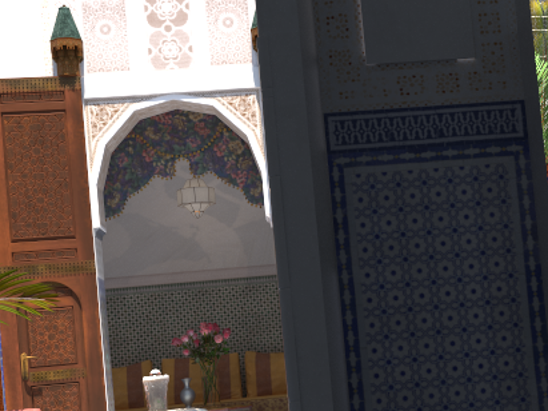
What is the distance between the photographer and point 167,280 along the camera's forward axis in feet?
31.5

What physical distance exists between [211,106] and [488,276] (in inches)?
195

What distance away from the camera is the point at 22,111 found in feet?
24.2

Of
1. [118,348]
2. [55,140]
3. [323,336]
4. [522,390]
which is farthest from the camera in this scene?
[118,348]

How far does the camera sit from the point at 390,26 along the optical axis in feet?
9.00

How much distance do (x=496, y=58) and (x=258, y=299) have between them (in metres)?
6.97

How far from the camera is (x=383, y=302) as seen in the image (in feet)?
8.72

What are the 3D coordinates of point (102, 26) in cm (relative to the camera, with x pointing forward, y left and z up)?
(753, 104, 109)

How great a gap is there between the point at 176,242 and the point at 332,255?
7.03m

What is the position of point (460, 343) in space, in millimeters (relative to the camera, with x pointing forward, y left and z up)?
(2644, -428, -317)

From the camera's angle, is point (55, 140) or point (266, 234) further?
point (266, 234)

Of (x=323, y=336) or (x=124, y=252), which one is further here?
(x=124, y=252)

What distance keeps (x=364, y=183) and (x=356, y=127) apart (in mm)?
131

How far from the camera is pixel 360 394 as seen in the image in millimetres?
2630

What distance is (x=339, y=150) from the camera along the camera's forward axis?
2710 mm

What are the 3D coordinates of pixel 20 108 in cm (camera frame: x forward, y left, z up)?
(736, 150, 57)

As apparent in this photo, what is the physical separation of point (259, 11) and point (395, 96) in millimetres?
428

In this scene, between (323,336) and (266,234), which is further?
(266,234)

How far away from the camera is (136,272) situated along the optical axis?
9.63 m

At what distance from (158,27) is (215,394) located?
8.18ft

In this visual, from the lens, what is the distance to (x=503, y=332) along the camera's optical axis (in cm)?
265

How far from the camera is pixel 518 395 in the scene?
2625mm

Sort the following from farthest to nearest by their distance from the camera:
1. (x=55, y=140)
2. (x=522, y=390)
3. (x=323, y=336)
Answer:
(x=55, y=140)
(x=522, y=390)
(x=323, y=336)
